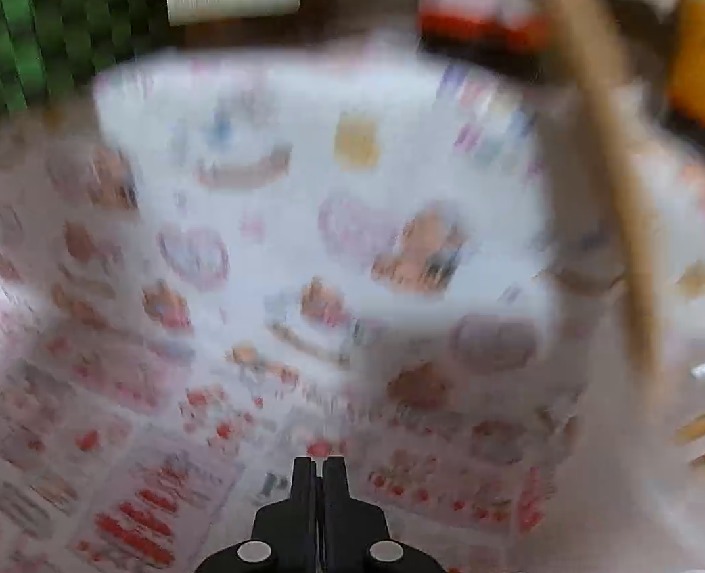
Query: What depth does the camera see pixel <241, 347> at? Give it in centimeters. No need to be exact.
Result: 21 cm
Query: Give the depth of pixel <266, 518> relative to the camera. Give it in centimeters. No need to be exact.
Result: 8 cm
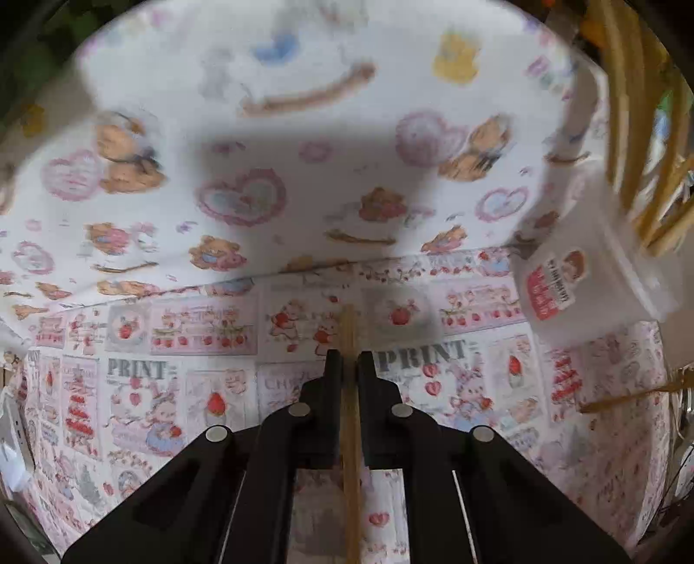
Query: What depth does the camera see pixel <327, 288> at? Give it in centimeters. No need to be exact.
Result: 15 cm
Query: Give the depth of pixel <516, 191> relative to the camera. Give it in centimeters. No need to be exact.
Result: 11 cm
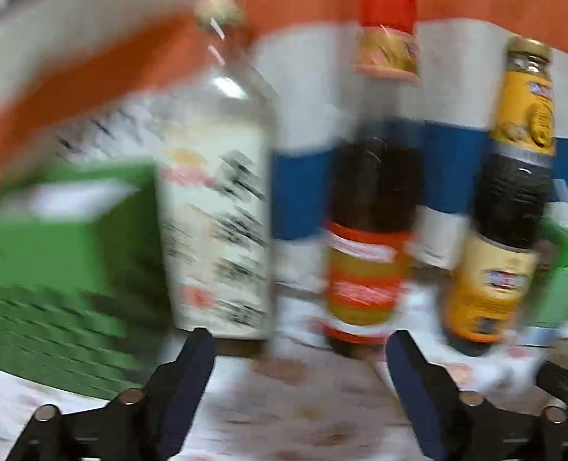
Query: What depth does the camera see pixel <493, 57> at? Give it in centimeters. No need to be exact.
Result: 16 cm
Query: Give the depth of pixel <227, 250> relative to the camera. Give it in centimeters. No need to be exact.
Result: 19 cm
